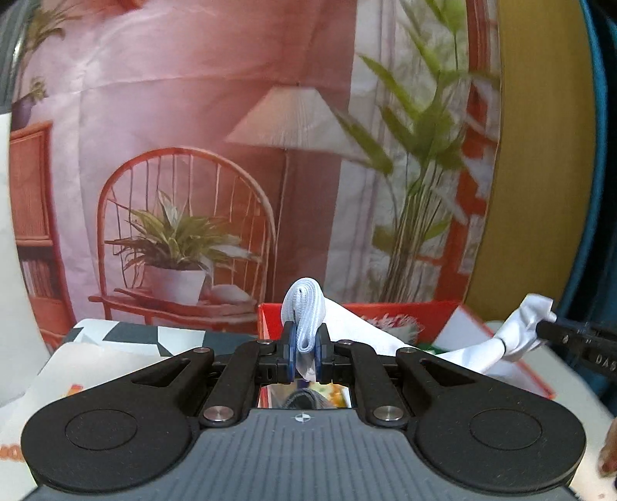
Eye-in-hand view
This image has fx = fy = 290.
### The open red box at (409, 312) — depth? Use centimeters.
~38.4 centimeters

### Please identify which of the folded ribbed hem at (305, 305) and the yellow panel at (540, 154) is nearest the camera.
The folded ribbed hem

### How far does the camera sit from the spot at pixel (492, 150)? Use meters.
~0.540 meters

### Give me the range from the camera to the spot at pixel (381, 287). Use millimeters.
~642 millimeters

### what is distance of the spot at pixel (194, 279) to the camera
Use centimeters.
~57.9 centimeters

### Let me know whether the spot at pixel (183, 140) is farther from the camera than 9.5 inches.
Yes

